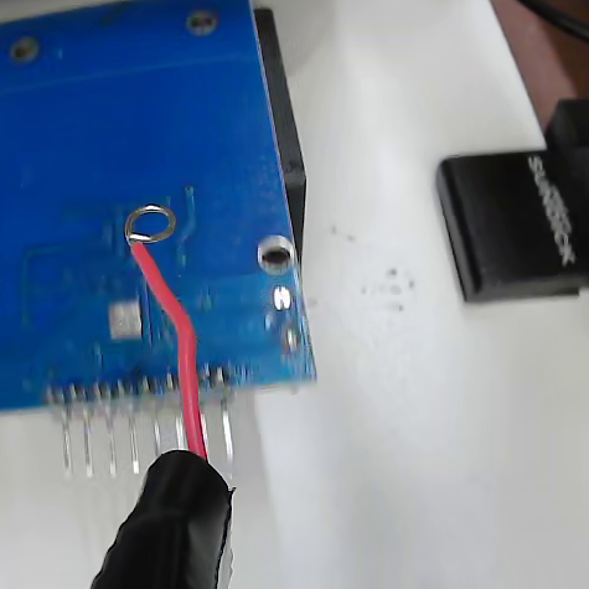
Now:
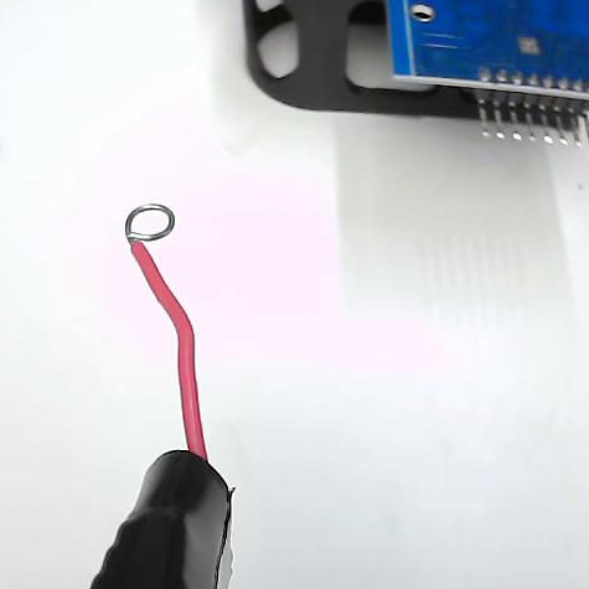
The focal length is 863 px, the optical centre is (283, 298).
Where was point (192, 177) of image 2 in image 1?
out of view
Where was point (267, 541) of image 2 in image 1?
out of view
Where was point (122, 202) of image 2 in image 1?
out of view
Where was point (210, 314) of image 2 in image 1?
out of view
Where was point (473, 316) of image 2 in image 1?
out of view
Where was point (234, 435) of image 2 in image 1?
out of view
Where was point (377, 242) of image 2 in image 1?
[31, 528]
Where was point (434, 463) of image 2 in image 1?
out of view
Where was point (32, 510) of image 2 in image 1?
out of view
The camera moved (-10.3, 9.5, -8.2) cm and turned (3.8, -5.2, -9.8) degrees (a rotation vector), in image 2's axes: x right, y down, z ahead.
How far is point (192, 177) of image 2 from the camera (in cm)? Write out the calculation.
Match in image 1: out of view, so can't triangulate
Depth by eye ≈ 34.4 cm
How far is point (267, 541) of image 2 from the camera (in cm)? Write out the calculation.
Match in image 1: out of view, so can't triangulate
Depth by eye ≈ 27.2 cm
